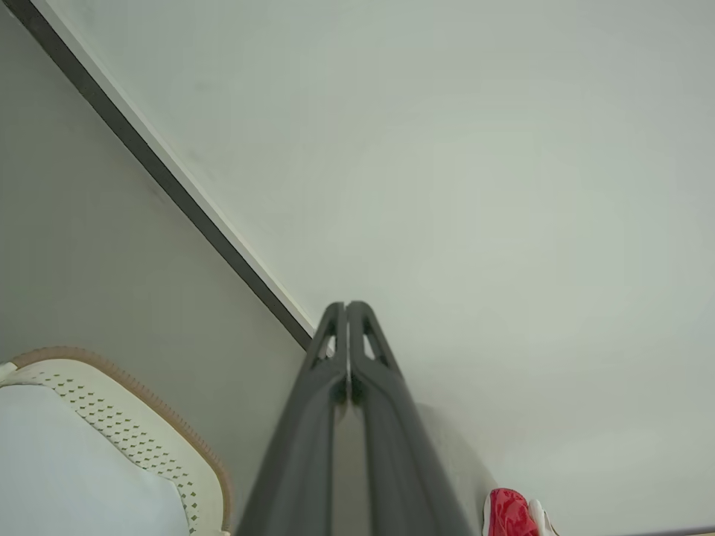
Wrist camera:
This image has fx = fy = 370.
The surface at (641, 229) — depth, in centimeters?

64.9 cm

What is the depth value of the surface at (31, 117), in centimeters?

50.7 cm

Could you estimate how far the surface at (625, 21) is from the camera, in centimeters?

48.3 cm

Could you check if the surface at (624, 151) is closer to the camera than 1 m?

yes

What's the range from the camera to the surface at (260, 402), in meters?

0.721 m

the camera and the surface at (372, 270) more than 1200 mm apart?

no

